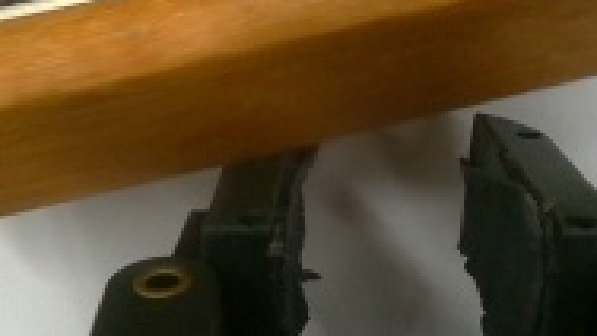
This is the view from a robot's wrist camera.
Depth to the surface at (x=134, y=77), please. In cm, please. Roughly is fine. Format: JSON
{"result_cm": 9}
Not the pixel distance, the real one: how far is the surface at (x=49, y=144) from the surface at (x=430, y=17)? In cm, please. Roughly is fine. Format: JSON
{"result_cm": 5}
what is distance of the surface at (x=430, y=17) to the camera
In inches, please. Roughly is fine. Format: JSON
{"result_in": 4}
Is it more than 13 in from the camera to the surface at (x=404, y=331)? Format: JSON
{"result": false}
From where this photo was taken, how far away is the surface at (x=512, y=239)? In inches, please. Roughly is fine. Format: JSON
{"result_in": 3}
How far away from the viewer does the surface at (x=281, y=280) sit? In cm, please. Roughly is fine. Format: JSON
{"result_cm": 7}
